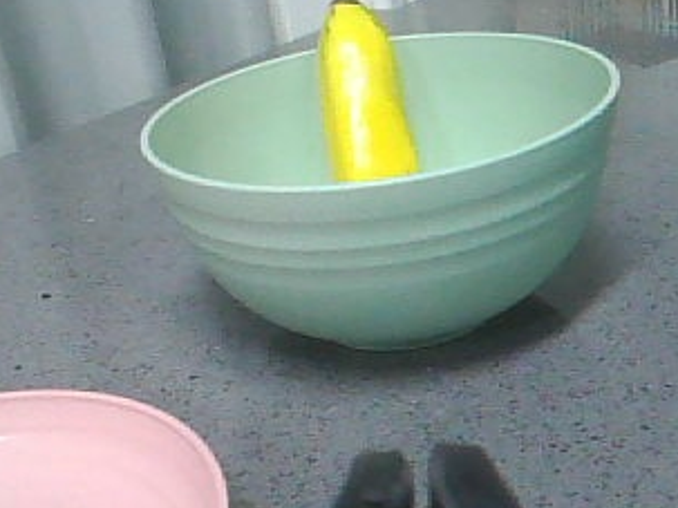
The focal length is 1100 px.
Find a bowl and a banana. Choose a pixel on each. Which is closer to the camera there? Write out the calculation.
Bowl: pixel (401, 260), depth ≈ 37.9 cm
Banana: pixel (368, 126), depth ≈ 49.6 cm
Compare the depths: 37.9 < 49.6
Closer to the camera: bowl
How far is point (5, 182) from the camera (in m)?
0.693
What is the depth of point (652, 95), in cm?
73.5
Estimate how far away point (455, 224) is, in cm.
37.6
